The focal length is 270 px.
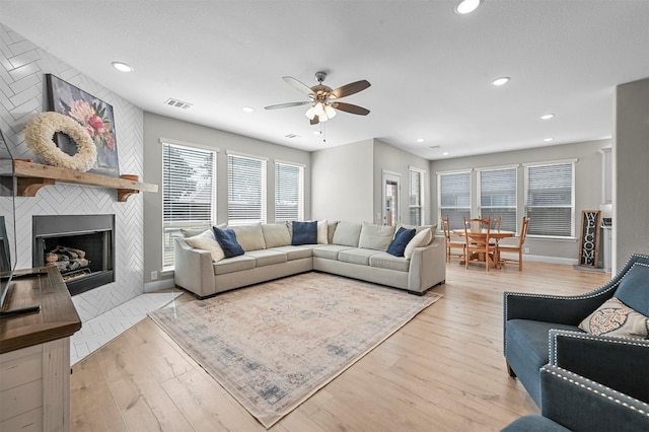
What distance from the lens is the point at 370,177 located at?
5539 mm

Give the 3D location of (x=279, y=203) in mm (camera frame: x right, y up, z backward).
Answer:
(-1034, 290, -6105)

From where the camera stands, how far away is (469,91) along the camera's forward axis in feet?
11.0

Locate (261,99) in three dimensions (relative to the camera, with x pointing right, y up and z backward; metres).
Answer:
(-0.85, 1.56, -3.58)

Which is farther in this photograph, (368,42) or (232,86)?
(232,86)

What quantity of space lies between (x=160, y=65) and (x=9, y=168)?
1868mm

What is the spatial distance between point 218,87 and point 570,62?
3.79 metres

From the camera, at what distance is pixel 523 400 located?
1.70 meters

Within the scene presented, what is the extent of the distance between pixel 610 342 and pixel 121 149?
4.86 metres

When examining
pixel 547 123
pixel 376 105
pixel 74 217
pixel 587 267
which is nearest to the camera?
pixel 74 217

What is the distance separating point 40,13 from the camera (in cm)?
204

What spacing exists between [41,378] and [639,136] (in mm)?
5251

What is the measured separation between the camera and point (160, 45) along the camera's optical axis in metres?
2.39

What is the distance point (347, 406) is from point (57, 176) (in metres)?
2.96

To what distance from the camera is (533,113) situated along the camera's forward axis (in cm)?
405

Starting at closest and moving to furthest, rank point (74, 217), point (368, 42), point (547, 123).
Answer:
point (368, 42) → point (74, 217) → point (547, 123)

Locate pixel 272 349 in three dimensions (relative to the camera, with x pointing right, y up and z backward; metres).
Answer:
(-0.45, -1.16, -2.32)

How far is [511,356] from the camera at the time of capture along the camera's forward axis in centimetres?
178

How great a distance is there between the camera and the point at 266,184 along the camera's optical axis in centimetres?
571

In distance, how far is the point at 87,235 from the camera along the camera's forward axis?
3264mm

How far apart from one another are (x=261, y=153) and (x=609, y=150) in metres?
6.96

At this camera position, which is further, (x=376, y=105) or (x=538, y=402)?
(x=376, y=105)

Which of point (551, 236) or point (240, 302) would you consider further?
point (551, 236)
